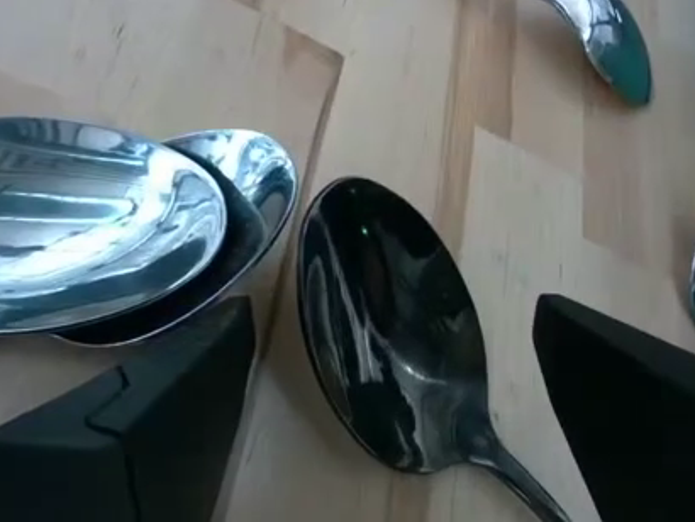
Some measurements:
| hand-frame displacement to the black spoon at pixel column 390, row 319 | 0 mm to the left, 2 mm down and 3 mm forward |
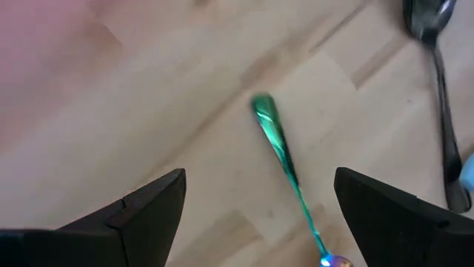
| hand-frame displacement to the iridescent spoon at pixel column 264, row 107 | 7 mm to the right, 16 mm up and 72 mm forward |
